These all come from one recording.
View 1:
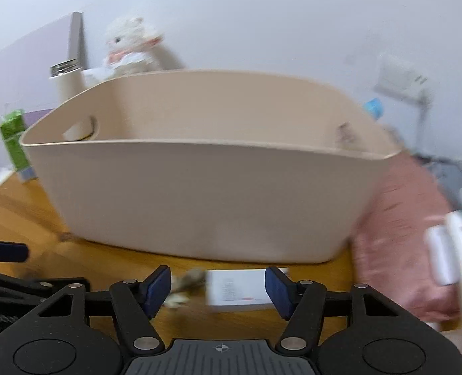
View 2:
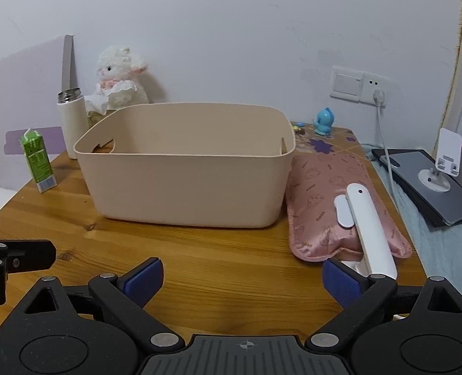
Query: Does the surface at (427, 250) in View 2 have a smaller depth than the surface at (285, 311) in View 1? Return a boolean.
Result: false
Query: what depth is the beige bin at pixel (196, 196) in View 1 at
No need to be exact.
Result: 148mm
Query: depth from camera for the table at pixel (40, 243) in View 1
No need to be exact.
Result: 205mm
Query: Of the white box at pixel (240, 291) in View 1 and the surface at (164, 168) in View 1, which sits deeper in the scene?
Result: the white box at pixel (240, 291) in View 1
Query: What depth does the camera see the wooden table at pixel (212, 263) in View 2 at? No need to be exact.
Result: 311mm
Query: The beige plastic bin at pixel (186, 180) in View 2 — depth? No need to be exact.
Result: 295mm
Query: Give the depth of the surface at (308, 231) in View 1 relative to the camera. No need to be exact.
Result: 164mm
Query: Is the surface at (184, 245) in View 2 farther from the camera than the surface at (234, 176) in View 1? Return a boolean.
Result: true
